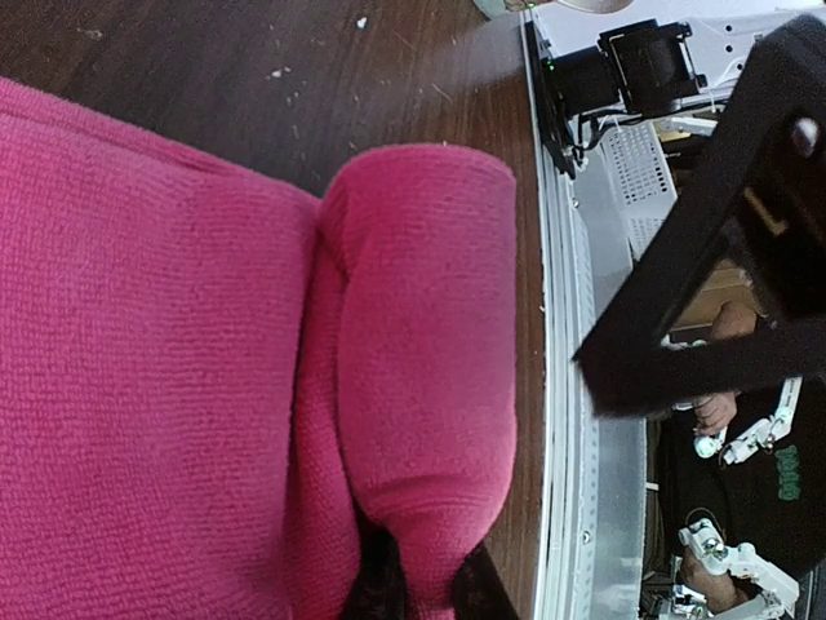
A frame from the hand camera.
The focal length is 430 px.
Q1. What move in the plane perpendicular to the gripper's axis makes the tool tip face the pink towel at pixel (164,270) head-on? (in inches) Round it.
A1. Left: 2in, up: 3in.

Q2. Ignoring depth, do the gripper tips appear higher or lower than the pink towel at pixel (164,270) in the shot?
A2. Lower.

